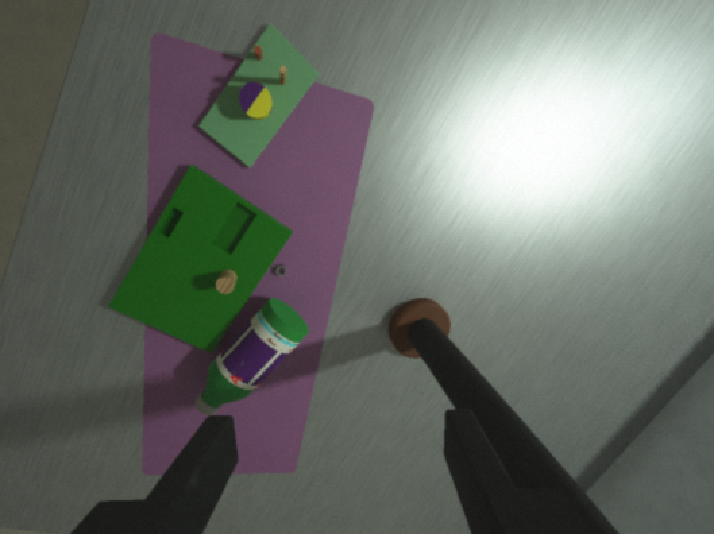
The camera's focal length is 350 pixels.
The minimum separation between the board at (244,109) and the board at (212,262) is 3.2 cm.
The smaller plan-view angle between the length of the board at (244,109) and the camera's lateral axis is 49 deg.
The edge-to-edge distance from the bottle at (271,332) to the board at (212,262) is 0.9 cm.
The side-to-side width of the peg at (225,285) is 1.9 cm.
